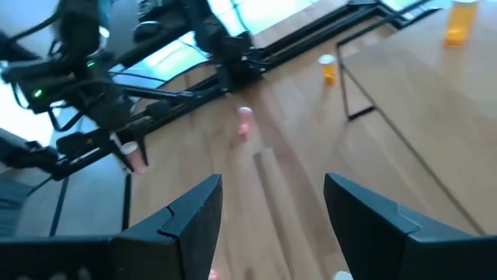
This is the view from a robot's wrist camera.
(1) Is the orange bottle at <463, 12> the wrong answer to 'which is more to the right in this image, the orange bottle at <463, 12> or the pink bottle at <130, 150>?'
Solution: no
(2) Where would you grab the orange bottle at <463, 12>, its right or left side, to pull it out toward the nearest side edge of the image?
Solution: right
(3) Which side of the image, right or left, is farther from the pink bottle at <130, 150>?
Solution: right
